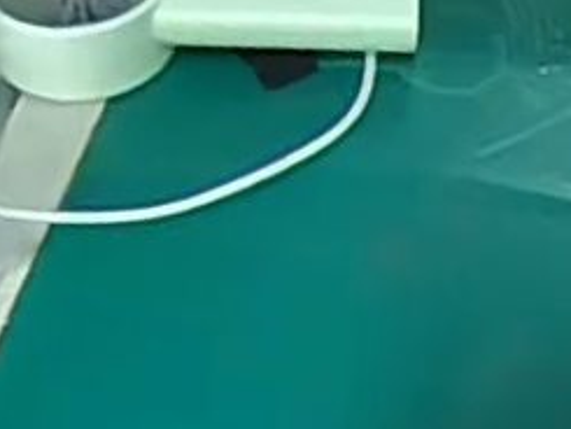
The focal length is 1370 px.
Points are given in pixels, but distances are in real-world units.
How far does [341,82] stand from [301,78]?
1.7cm

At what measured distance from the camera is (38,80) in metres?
0.559

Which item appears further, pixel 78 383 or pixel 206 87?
pixel 206 87

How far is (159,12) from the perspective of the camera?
0.545 meters

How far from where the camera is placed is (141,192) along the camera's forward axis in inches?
21.04

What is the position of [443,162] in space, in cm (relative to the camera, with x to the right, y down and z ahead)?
(6.1, -2.0, 52.6)

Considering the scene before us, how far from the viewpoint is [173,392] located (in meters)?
0.485

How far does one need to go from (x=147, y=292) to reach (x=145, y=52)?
0.109 meters

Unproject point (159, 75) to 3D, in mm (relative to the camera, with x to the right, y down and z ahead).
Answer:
(-52, -57, 563)

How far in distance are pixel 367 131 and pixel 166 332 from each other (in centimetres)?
11.6

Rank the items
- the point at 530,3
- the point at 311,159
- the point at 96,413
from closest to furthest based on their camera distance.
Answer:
the point at 96,413, the point at 311,159, the point at 530,3

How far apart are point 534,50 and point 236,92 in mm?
125

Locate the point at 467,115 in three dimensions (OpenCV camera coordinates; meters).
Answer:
(0.072, -0.039, 0.543)

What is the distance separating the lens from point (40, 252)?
51.0 centimetres

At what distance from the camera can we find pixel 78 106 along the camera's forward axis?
1.810 ft

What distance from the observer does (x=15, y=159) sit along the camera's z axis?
533mm

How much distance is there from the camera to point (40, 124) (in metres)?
0.545

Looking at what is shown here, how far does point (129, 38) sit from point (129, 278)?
0.103 m

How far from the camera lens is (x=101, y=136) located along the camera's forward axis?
1.798 ft

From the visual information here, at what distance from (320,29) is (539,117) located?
9.5cm

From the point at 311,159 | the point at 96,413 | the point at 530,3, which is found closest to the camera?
the point at 96,413

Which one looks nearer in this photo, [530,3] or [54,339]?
[54,339]

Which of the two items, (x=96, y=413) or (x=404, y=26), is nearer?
(x=96, y=413)
